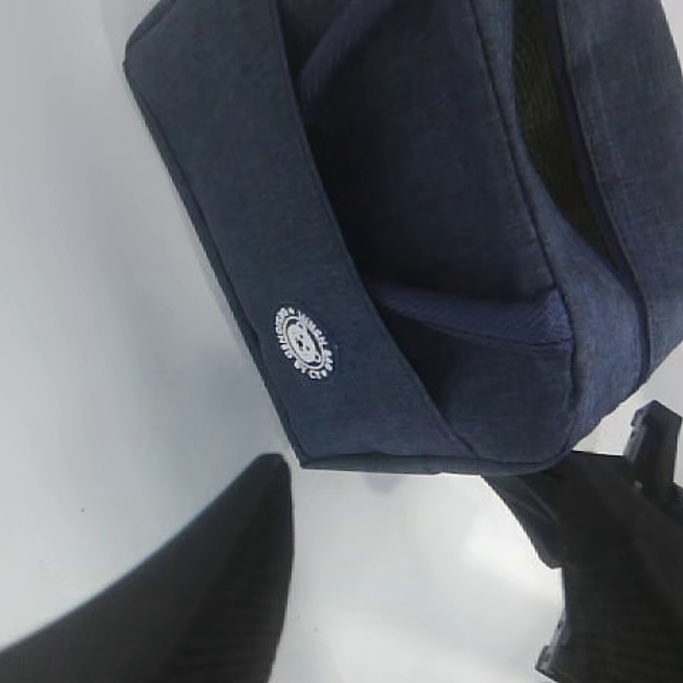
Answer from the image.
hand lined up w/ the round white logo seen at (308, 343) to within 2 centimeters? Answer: No
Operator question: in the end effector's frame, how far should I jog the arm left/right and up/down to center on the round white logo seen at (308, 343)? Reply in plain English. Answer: The alignment correction needed for the round white logo seen at (308, 343) in the gripper's frame is 43 millimeters to the left and 29 millimeters down.
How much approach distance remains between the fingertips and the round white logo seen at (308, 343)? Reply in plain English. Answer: In the gripper's forward direction, the gap from the tips to the round white logo seen at (308, 343) measures 137 millimeters.
